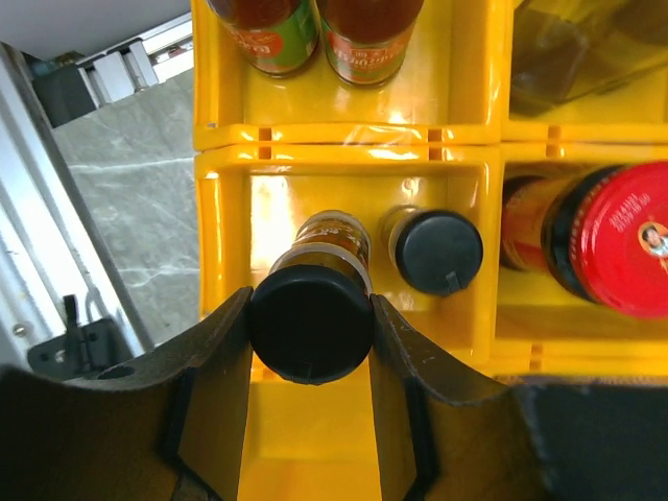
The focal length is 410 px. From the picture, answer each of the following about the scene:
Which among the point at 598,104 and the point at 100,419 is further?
the point at 598,104

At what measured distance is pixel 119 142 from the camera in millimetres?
293

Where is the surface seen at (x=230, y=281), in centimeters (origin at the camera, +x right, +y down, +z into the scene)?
(-6.7, 1.9, 26.9)

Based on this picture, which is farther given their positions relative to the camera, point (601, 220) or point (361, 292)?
point (601, 220)

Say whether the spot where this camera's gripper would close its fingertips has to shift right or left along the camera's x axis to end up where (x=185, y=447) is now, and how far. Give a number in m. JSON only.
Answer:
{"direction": "left", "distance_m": 0.020}

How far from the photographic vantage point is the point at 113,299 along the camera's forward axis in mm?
306

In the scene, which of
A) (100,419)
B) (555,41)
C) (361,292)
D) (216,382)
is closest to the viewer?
(100,419)

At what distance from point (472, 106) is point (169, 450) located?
0.224 meters

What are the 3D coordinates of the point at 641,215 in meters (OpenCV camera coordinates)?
(0.124, -0.015, 0.162)

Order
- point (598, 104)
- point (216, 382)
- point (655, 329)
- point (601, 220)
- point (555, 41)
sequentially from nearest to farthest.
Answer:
point (216, 382)
point (601, 220)
point (555, 41)
point (655, 329)
point (598, 104)

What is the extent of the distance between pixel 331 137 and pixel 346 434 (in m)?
0.227

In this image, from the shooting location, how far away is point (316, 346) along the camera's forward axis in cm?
12.6

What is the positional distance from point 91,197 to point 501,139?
279mm

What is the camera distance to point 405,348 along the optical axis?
9.3 centimetres

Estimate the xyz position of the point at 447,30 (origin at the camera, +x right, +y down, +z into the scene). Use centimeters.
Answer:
(7.9, -15.2, 27.8)

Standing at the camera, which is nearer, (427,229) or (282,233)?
(427,229)

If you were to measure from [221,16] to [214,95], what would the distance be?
5.6cm

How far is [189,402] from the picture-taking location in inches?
2.90

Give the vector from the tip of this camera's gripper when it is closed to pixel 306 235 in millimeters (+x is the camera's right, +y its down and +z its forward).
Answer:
(-6, -26, 34)

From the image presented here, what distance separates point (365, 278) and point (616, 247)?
4.13 inches

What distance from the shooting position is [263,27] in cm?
20.2

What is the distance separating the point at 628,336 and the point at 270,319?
0.752 ft

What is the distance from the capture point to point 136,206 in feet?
0.978

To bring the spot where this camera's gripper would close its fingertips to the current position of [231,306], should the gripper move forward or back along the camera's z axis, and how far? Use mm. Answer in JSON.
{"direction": "back", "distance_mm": 26}

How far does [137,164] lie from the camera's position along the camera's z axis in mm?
295

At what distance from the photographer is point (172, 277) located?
30.5 centimetres

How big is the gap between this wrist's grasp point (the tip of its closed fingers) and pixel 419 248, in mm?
64
